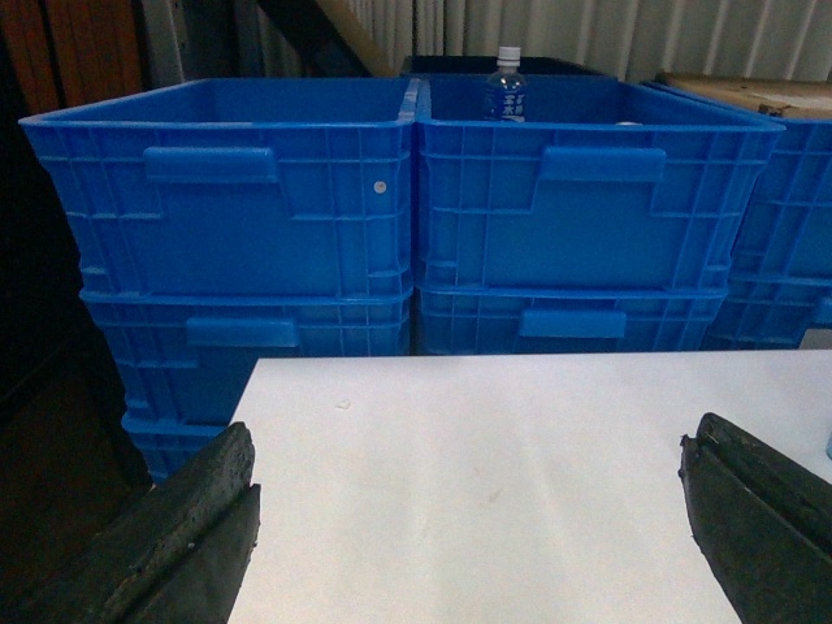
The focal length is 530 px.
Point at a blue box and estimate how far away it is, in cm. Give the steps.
Position in the image: (460, 321)
Edge pixels: (419, 320), (710, 323)
Apparent size = sqrt((710 - 419)^2 + (323 - 320)^2) = 291 px
Real size ≈ 30.0 cm
Depth = focal length * real size / apparent size = 530 * 30.0 / 291 = 54.6 cm
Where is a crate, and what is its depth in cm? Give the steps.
Position in the image: (252, 187)
Edge pixels: (56, 187), (410, 187)
Apparent size = 410 - 56 = 354 px
Real size ≈ 29.9 cm
Depth = focal length * real size / apparent size = 530 * 29.9 / 354 = 44.8 cm
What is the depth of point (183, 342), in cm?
51.0
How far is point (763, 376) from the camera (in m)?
0.484
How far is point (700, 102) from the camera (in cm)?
58.4
